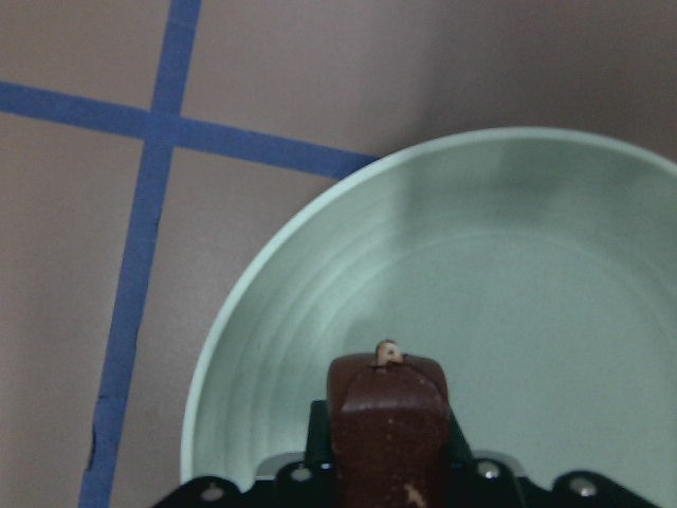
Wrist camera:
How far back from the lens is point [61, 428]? 6.4 inches
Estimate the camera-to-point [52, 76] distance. 6.3 inches
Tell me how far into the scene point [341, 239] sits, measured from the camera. 6.0 inches
